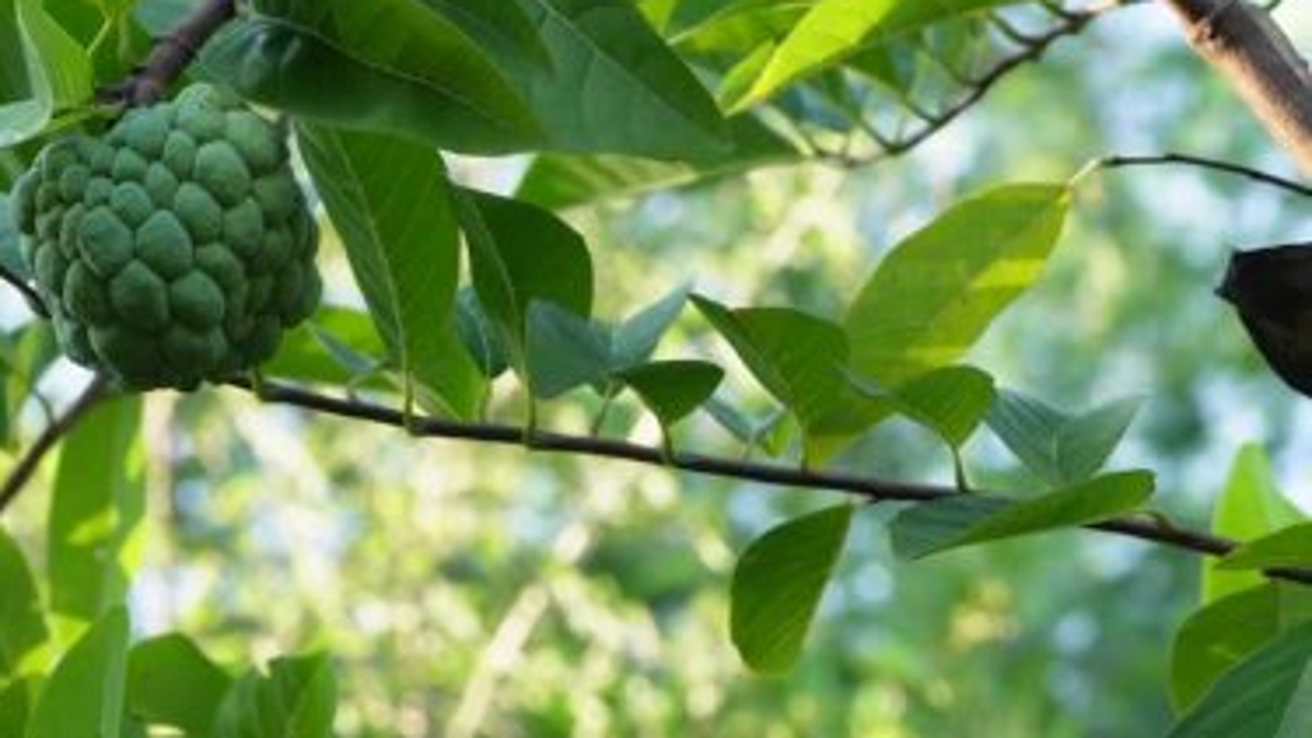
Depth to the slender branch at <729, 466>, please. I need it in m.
1.237 metres
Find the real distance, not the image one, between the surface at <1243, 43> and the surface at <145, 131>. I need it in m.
0.318 metres
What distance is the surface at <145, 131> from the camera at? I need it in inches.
43.1 inches
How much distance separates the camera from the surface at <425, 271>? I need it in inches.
47.5 inches
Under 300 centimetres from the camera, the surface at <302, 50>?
yes
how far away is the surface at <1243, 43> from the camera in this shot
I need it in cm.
121.7 centimetres
